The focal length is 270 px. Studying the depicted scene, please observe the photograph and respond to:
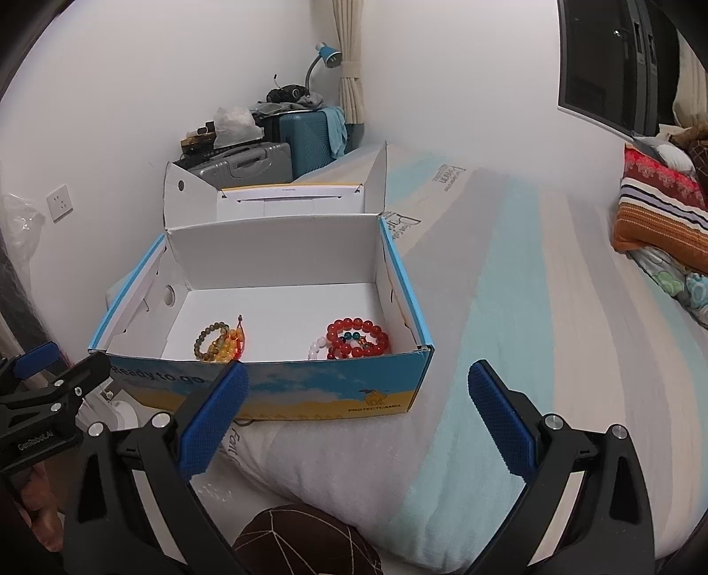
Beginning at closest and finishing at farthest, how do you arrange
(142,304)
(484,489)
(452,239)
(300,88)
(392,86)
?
(484,489) < (142,304) < (452,239) < (300,88) < (392,86)

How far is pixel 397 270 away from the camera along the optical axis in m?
0.28

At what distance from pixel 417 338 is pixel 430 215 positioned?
0.56 meters

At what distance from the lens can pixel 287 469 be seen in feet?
0.76

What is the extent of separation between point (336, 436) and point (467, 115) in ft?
4.34

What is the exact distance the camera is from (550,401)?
262mm

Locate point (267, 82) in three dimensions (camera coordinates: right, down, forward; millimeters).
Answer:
(-446, -981, 973)

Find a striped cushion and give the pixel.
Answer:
(655,217)

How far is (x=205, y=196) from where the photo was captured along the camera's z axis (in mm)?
488

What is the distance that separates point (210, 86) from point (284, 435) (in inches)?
47.71

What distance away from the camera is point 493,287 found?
0.45 m

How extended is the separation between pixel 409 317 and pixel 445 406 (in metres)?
0.12

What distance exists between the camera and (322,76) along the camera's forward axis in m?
1.12

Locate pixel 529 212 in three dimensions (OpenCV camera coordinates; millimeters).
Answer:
(572, -257, 776)

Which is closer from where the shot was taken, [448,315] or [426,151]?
[448,315]

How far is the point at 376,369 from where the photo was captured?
0.675 feet

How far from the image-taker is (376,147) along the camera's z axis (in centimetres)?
120.7

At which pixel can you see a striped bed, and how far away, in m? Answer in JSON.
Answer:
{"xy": [509, 310], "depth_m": 0.400}

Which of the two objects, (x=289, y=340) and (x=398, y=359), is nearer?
(x=398, y=359)
